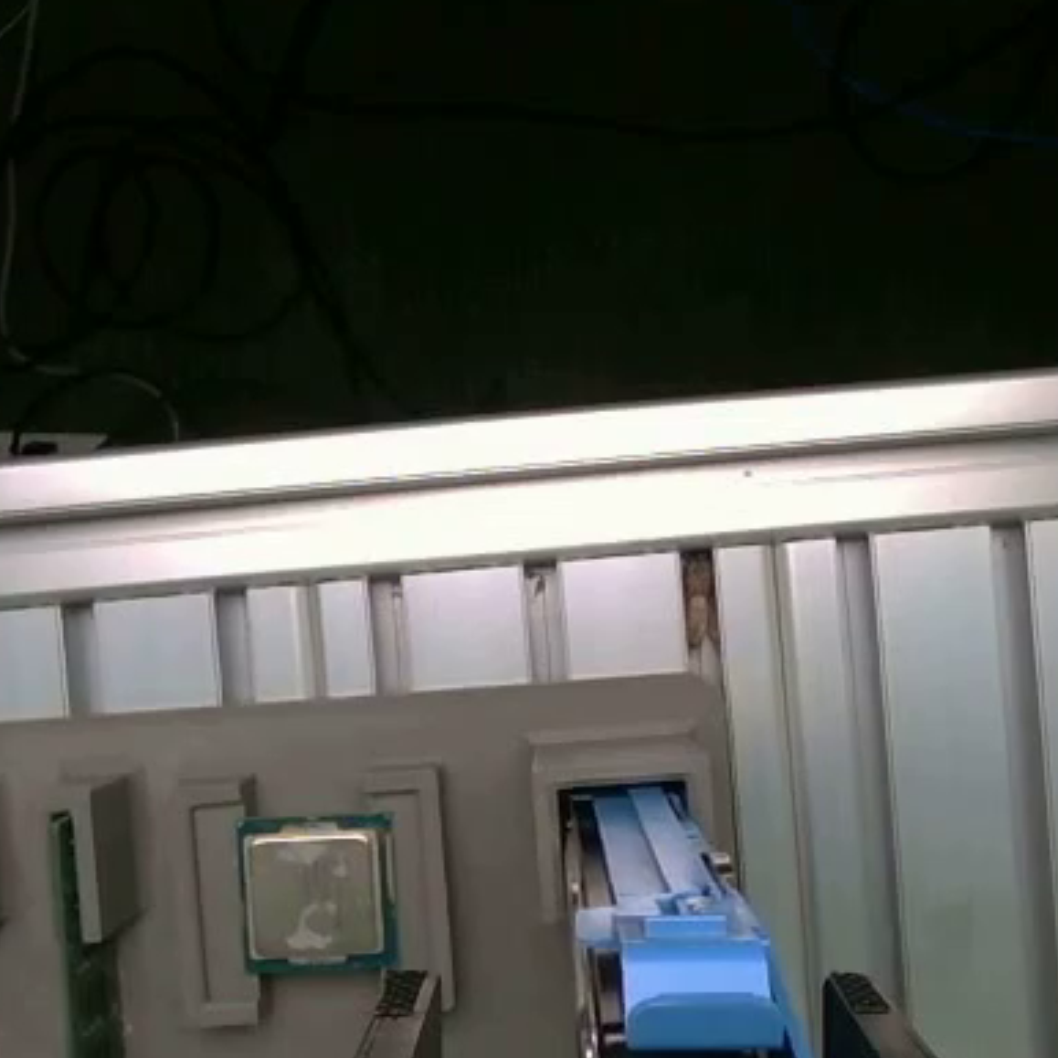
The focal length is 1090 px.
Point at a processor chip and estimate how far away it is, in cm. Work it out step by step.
Pixel: (319, 897)
Edge pixels: (312, 818), (322, 971)
Apparent size = sqrt((322 - 312)**2 + (971 - 818)**2) = 153 px
Actual size ~ 3.7 cm
Depth = focal length * actual size / apparent size = 1090 * 3.7 / 153 = 26.4 cm
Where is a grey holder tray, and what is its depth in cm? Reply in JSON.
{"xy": [494, 738], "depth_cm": 26.9}
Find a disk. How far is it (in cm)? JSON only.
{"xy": [686, 1012], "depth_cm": 11.5}
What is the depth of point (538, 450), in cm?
27.5
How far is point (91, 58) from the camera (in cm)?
109.3
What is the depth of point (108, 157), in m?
1.10
